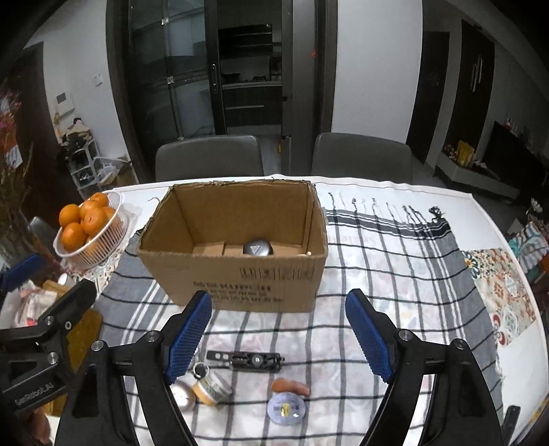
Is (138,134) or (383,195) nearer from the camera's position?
(383,195)

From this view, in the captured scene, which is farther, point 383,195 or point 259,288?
point 383,195

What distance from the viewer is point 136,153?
52.70 inches

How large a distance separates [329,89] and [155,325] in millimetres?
1387

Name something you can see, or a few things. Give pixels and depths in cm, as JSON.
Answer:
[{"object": "small jar", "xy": [213, 388], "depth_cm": 20.7}, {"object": "table", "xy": [395, 192], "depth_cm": 56.0}, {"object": "cardboard box", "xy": [240, 274], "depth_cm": 23.2}, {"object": "pale round disc", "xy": [285, 408], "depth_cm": 20.4}, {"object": "checked cloth", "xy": [395, 261], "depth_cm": 38.5}]

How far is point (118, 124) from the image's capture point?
1.107m

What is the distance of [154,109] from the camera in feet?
3.884

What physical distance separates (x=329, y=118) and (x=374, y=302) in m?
1.231

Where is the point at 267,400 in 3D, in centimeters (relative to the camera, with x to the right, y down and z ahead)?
(-1.4, 22.4, 22.5)

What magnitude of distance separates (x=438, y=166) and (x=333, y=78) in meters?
2.005

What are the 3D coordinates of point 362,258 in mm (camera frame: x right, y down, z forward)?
(168, 44, 394)

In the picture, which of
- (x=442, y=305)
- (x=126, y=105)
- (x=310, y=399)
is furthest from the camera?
(x=126, y=105)

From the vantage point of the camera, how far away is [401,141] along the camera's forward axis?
1236 millimetres

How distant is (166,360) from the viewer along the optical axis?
6.0 cm

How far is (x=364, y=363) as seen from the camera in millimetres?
256

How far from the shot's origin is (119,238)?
1.390 ft

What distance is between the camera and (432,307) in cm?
30.5

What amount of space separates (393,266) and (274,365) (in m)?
0.294
